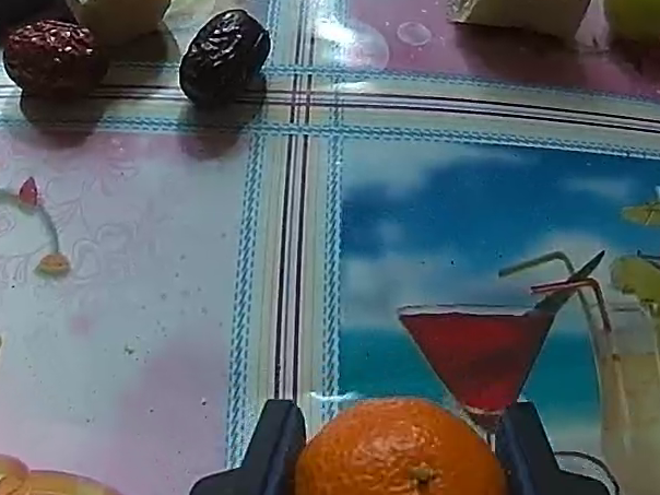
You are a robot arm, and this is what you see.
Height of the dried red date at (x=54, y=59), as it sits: 1.8 centimeters
